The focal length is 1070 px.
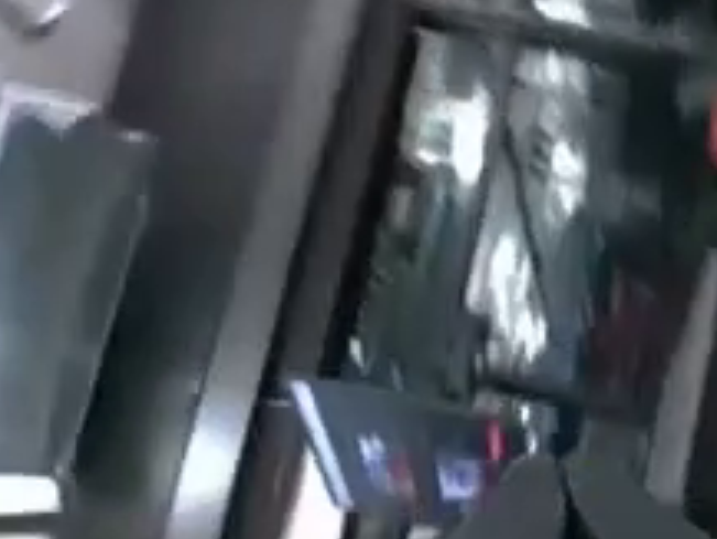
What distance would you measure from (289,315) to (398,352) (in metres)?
0.365

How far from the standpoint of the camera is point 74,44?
142.38 inches

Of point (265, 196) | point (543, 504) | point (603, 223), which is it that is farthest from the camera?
point (265, 196)

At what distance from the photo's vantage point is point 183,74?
363.4 centimetres

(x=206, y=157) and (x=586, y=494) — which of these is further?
(x=206, y=157)

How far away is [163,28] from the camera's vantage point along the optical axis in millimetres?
3680

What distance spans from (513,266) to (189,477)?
3.995 ft

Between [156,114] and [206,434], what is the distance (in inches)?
41.98

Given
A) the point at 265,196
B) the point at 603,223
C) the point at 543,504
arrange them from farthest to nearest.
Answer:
1. the point at 265,196
2. the point at 603,223
3. the point at 543,504

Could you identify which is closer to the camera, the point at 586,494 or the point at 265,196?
the point at 586,494

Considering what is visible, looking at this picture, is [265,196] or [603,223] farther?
[265,196]

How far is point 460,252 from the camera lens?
3.335 meters

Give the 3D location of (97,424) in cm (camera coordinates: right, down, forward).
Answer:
(-83.4, 50.6, 355.9)

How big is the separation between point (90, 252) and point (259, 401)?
698mm

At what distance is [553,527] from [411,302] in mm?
3280

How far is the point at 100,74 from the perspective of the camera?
3.667 m

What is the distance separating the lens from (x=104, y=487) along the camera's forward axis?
3.532m

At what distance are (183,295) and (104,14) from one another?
968 mm

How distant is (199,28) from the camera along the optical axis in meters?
3.642

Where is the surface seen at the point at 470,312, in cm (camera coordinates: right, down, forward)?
(35.4, 13.4, 330.5)

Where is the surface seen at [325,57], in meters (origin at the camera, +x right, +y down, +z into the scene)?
(-0.094, -0.670, 3.481)

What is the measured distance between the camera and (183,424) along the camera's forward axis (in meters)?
3.480

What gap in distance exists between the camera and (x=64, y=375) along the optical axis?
3.367 m
